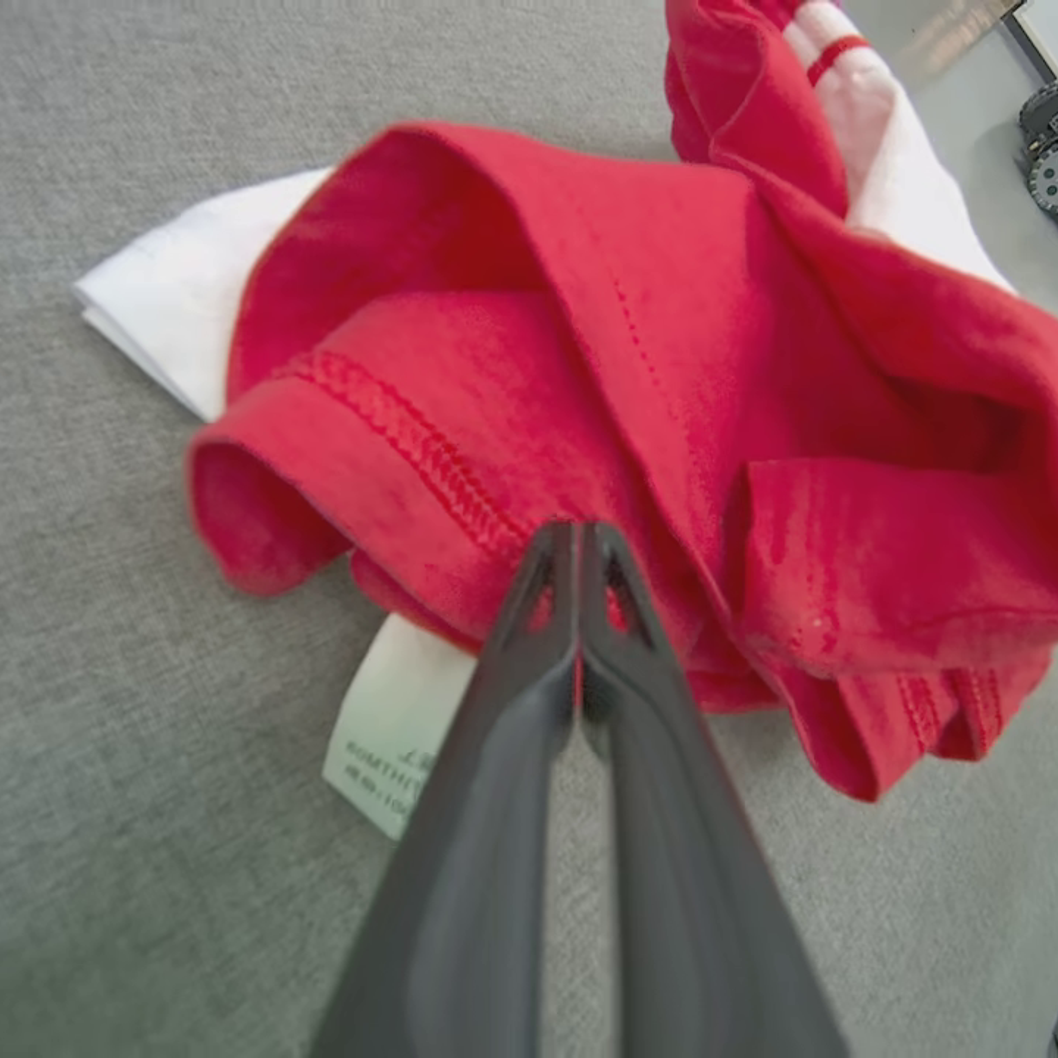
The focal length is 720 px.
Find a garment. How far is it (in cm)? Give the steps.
Location: (733, 384)
Edge pixels: (498, 131), (838, 791)
Size in the image = sqrt((838 - 498)^2 + (791 - 131)^2) = 742 px
Physical size: about 13.3 cm
Distance = focal length * physical size / size in the image = 720 * 13.3 / 742 = 12.9 cm
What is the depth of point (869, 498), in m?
0.120
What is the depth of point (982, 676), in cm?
14.1
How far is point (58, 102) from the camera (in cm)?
13.4
